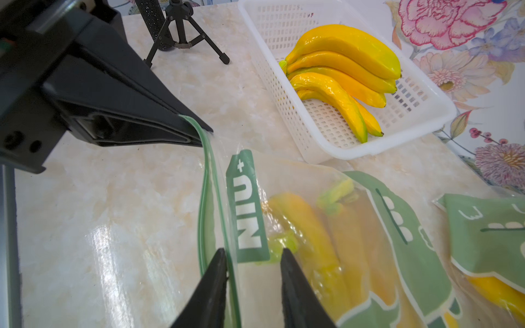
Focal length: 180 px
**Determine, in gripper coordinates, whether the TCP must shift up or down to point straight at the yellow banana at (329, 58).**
Up.

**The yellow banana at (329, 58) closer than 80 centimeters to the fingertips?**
Yes.

